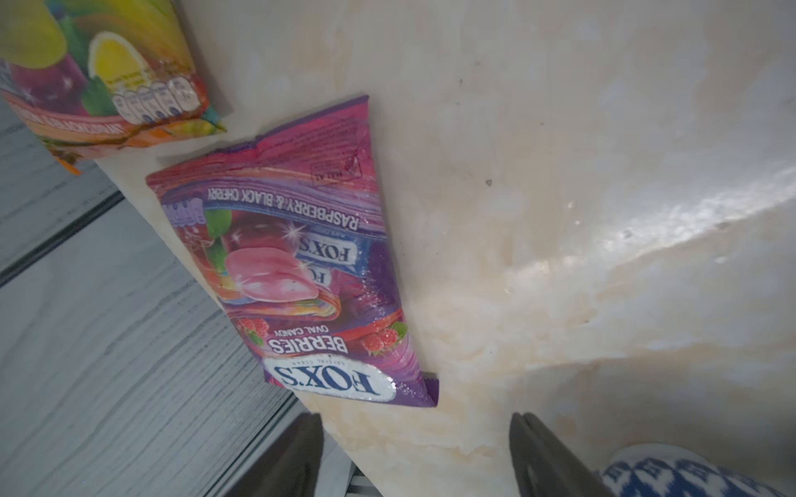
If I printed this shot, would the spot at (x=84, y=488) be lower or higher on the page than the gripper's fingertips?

lower

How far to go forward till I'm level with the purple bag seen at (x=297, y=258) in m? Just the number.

0.052

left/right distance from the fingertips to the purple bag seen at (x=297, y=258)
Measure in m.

left 0.050

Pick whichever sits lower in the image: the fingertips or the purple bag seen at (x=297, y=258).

the fingertips

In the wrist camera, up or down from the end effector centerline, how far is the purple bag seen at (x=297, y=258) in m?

up 0.032

